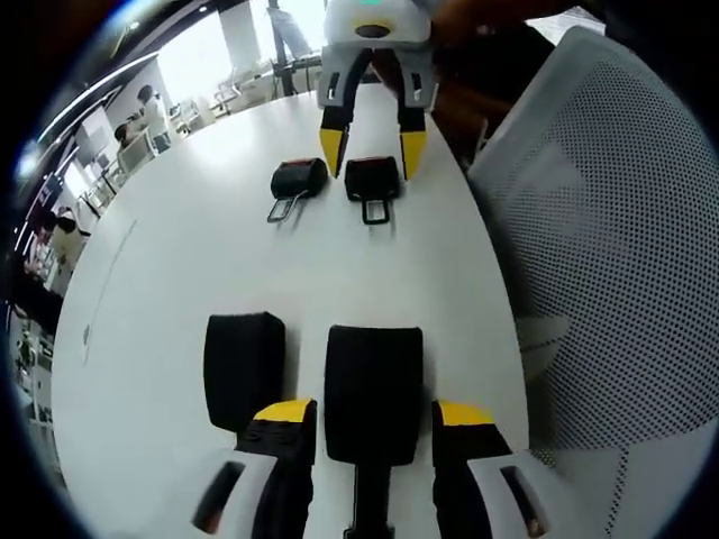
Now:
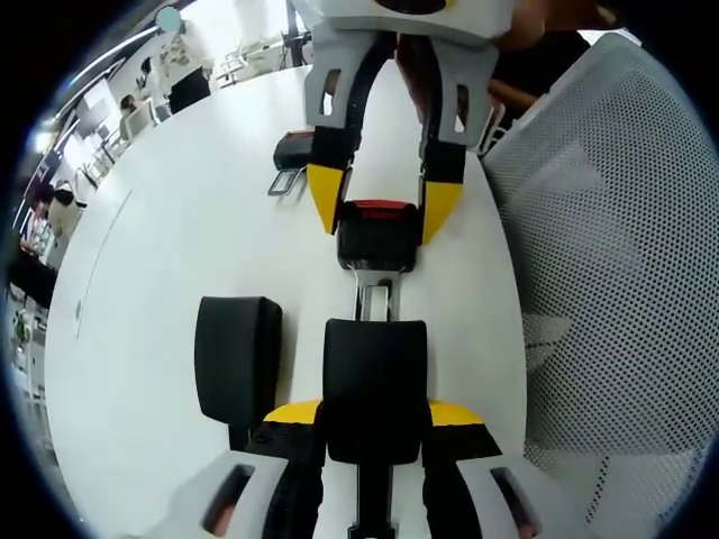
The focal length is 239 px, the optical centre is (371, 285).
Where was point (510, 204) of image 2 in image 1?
[497, 213]
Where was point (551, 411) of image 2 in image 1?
[560, 410]
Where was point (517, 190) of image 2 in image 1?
[502, 199]
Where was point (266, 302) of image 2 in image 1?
[270, 317]
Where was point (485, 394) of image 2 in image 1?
[486, 396]
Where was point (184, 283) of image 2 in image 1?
[191, 306]
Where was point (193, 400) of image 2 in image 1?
[202, 412]
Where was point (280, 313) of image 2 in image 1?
[283, 329]
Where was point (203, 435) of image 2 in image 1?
[210, 445]
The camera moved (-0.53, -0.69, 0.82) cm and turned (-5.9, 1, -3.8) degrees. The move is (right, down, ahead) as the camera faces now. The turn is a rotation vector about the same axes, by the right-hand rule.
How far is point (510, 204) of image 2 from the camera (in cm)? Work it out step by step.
In image 1: (497, 213)
Lens distortion: too large to triangulate
Depth by eye ≈ 17.2 cm
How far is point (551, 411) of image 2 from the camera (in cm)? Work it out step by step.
In image 1: (560, 410)
Lens distortion: too large to triangulate
Depth by eye ≈ 11.2 cm
